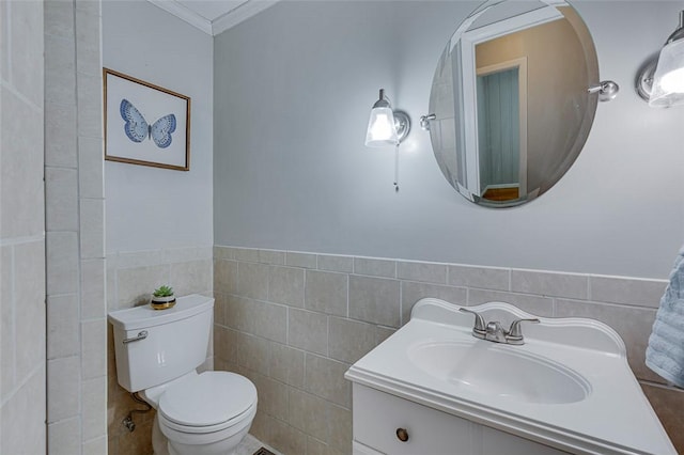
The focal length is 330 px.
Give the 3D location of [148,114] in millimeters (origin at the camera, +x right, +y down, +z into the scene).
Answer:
(-1020, -593, 1714)

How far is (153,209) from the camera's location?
1747 millimetres

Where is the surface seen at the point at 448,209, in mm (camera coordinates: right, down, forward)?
(408, -68, 1251)

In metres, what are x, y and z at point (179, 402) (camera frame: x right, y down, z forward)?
(-0.69, 0.74, 1.37)

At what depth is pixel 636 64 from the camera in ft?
3.12

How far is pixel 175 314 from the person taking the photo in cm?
159

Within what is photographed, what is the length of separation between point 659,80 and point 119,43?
212cm

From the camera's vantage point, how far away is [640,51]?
95 centimetres

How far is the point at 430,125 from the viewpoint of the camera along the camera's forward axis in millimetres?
1277

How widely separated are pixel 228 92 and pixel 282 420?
1884 millimetres

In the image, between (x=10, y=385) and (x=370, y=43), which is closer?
(x=10, y=385)

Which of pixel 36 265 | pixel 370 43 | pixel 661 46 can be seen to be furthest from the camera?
pixel 370 43

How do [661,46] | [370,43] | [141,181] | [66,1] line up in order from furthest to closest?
1. [141,181]
2. [370,43]
3. [661,46]
4. [66,1]

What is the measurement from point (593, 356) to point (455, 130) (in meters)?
0.86

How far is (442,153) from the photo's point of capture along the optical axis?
126 cm

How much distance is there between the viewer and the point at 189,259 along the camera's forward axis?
1910 mm

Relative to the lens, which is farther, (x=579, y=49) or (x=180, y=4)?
(x=180, y=4)

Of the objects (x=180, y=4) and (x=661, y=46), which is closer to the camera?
(x=661, y=46)

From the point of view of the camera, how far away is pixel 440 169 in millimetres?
1263

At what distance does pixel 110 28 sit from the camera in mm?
1548

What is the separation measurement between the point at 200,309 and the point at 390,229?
109 centimetres

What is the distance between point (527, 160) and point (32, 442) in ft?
4.34

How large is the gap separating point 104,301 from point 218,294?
5.04 ft
